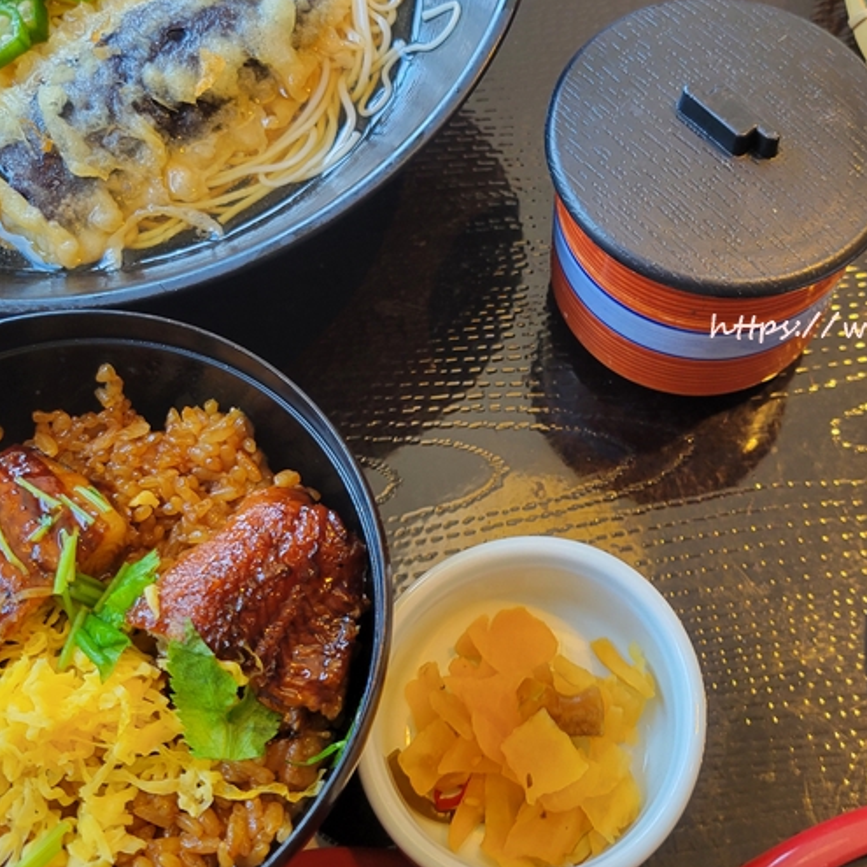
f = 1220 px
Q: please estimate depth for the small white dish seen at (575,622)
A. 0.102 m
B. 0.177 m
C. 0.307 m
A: C
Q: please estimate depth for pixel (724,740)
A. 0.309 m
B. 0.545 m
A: A
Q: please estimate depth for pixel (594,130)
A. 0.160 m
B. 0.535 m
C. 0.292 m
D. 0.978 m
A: C
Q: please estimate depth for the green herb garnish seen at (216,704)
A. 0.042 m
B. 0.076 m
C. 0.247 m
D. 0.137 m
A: C
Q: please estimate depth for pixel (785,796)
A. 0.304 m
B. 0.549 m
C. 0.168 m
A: A
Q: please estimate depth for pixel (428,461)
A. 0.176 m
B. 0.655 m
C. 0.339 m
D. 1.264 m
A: C
